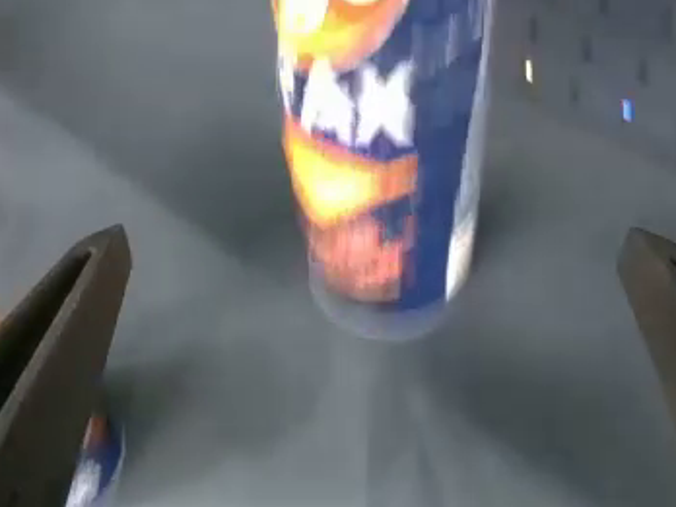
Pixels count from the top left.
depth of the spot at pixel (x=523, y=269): 24.4cm
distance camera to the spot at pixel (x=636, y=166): 26.8cm
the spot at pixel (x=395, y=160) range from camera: 17.6cm
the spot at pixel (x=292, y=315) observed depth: 24.2cm
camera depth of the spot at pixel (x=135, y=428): 22.2cm
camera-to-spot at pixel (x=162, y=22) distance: 34.7cm
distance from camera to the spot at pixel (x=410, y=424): 21.4cm
